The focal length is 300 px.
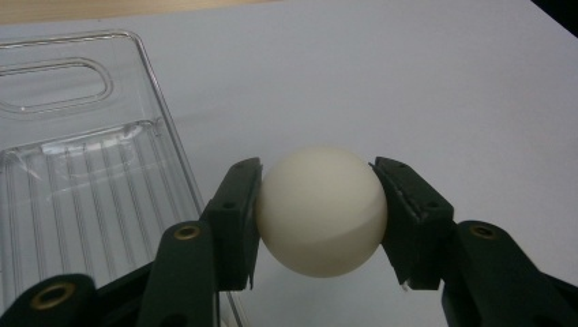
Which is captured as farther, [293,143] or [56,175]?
[293,143]

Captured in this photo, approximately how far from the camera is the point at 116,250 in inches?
6.54

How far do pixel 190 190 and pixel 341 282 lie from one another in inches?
4.46

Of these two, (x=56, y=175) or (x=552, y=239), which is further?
(x=552, y=239)

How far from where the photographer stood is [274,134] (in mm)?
230

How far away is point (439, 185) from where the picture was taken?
0.785ft

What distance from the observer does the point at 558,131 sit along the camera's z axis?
310 millimetres

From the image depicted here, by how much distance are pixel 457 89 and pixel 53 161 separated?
0.357 m

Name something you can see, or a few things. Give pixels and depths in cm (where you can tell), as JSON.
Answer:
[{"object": "clear plastic bin", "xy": [82, 169]}, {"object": "white ball", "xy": [321, 209], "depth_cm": 6.8}]

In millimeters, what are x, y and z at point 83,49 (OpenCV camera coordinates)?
(-161, -89, 230)

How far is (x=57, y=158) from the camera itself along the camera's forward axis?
0.184 meters

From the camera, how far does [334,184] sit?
0.069 metres

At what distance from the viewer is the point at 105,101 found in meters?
0.212

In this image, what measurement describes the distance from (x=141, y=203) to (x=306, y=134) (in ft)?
0.420

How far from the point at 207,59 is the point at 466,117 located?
0.252 meters

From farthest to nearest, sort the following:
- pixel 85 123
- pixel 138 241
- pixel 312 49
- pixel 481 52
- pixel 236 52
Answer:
pixel 481 52 > pixel 312 49 > pixel 236 52 > pixel 85 123 > pixel 138 241

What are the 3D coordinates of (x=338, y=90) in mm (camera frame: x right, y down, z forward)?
(46, -66, 269)

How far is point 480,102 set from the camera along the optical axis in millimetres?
306
